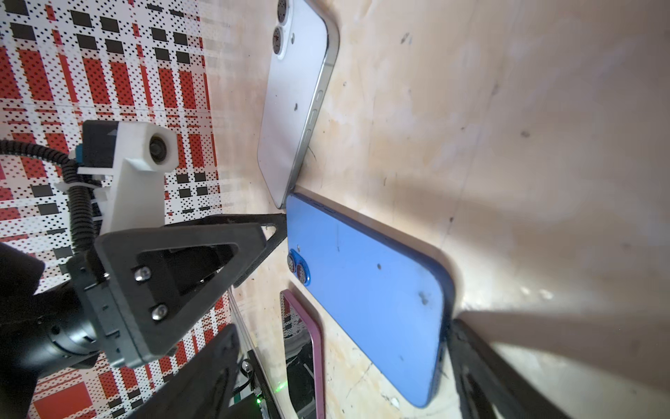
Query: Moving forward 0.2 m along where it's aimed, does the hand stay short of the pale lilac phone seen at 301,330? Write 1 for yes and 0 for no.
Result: 0
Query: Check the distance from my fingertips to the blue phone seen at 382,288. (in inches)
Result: 1.4 in
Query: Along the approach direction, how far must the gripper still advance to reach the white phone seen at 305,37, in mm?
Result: 105 mm
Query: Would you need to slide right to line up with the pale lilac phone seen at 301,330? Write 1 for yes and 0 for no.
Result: 0
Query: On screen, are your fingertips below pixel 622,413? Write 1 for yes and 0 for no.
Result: 0
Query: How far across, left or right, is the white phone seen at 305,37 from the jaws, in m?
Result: 0.018 m to the left
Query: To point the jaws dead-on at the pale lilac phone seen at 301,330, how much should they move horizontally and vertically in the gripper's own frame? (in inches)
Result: 1.3 in to the left, then 3.9 in down
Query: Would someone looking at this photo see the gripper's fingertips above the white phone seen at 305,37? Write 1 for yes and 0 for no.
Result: 0
